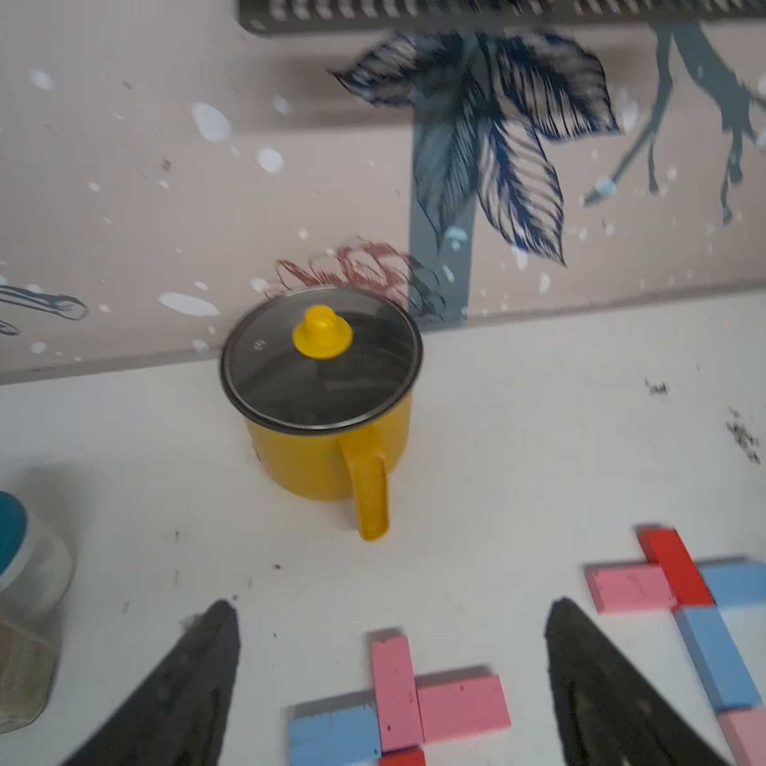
Question: How far forward, along the gripper's axis, is the light blue block at (742, 583) from the tips of the jaws? Use metres. Round it. Number only.
Answer: 0.18

Question: Aligning with the pink block at (461, 708). Lateral correction? Vertical correction? Use metres. Round it. Number only. Positive means right and up.
Answer: 0.05, -0.24

Question: How much should the hand move up or down, in its own frame, to line up with the pink brick at (742, 732)? Use metres. Round it. Number only. Use signs: + is up.
Answer: -0.24

Question: The light blue block at (742, 583) on the left side of the tool?
Answer: No.

Question: Project the fingertip-to-pink brick at (742, 732) vector onto the approach axis: how long is it? Use metres. Round it. Number only.
Answer: 0.09

Question: How far is the pink block at (461, 708) in front of your fingers, counting only the gripper's forward direction? Use metres. Round it. Number only.
Answer: 0.10

Question: Left of the end effector or right of it, where's the pink brick at (742, 732)?
Answer: right

